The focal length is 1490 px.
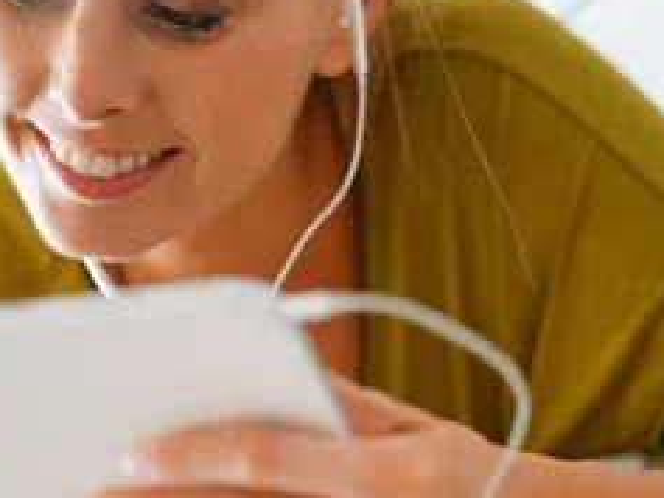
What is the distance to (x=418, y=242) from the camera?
900 mm

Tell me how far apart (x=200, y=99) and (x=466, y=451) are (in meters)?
0.27

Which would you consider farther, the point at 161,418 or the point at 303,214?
the point at 303,214

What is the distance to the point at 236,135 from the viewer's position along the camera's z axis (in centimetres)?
78

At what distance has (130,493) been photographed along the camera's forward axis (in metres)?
0.54

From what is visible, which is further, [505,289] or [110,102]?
[505,289]

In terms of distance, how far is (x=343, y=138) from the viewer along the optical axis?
945 millimetres

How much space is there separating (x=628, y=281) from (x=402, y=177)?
0.51ft

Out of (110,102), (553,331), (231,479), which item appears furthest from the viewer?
(553,331)

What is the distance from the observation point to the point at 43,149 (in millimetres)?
782

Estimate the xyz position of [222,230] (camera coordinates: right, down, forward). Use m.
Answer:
(-0.07, -0.01, 0.91)

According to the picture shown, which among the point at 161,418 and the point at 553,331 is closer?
the point at 161,418

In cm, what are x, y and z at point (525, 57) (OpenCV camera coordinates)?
(12, -12, 91)

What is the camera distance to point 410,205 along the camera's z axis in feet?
2.96

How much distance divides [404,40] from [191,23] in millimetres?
227

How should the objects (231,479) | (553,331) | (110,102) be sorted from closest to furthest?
1. (231,479)
2. (110,102)
3. (553,331)

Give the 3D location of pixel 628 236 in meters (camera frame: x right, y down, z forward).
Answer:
(0.17, -0.01, 0.85)

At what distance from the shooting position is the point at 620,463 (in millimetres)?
817

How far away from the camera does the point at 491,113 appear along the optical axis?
90cm

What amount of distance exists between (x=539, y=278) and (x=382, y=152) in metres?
0.13

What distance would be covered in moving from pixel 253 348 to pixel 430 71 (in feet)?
1.57

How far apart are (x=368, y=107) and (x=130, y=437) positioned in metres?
0.44

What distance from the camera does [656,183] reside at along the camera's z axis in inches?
33.5
